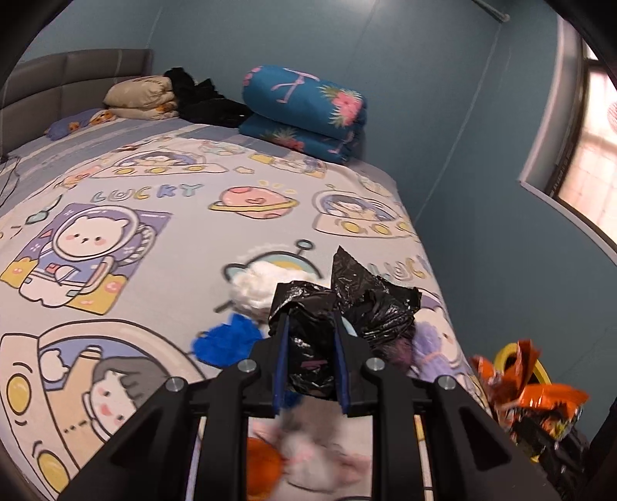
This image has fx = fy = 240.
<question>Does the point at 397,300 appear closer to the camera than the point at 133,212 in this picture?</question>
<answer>yes</answer>
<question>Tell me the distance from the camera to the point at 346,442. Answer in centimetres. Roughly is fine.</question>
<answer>17 cm</answer>
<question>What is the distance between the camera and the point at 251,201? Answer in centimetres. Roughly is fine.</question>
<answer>48 cm</answer>
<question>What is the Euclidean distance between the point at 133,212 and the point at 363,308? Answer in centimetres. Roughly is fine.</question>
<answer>42 cm</answer>
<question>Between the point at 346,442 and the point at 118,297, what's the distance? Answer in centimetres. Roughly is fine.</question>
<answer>29 cm</answer>
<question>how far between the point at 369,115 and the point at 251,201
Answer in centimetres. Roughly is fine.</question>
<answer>129 cm</answer>
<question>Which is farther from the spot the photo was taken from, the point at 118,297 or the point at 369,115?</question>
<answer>the point at 369,115</answer>
